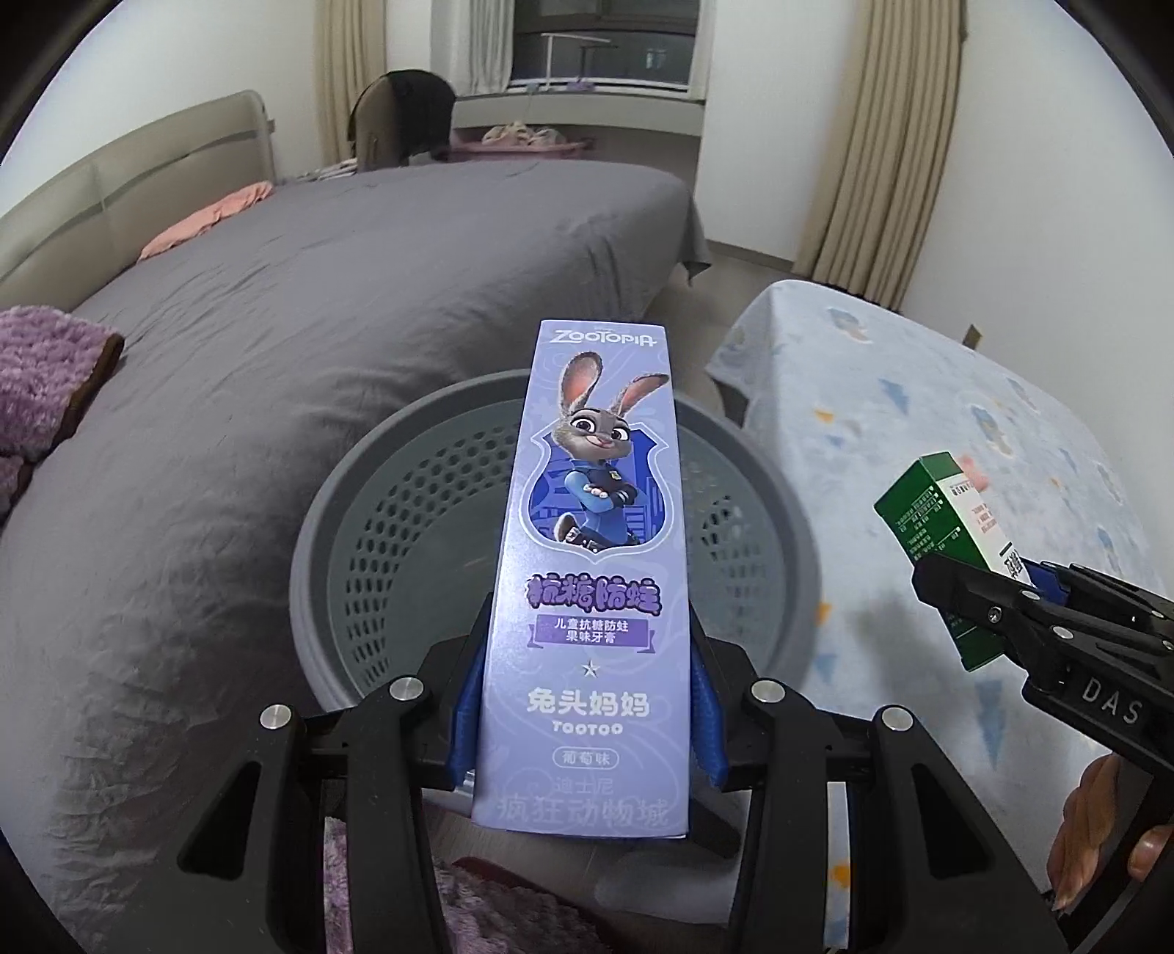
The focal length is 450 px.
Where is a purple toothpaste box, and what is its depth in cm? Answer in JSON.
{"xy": [594, 558], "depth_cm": 10.1}
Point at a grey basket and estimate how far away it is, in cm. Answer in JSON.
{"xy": [352, 558], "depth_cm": 23.1}
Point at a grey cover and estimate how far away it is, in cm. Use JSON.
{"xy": [293, 330], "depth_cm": 31.7}
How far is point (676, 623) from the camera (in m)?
0.09
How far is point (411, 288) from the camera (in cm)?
37.6
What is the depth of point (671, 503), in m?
0.11
